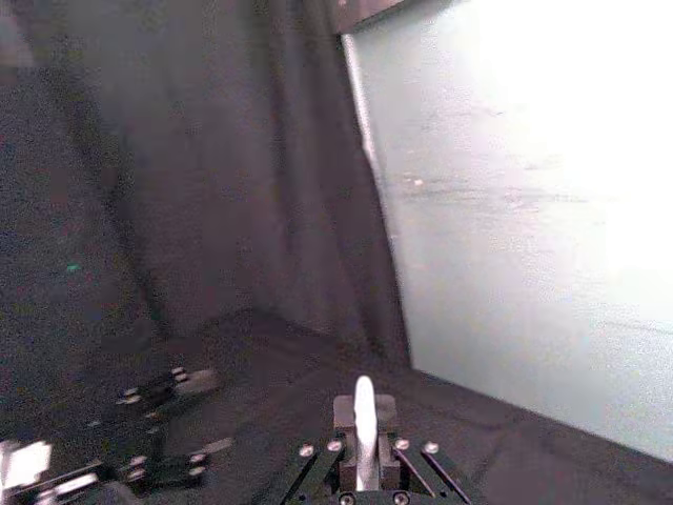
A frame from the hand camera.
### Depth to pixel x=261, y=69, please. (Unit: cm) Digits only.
75.3

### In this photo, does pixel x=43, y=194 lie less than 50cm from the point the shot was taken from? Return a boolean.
false

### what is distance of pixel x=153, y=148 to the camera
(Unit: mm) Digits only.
706

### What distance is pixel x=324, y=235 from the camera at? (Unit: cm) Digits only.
87.1

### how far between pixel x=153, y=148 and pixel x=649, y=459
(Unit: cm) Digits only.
76.4

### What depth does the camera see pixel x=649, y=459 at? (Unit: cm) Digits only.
34.1

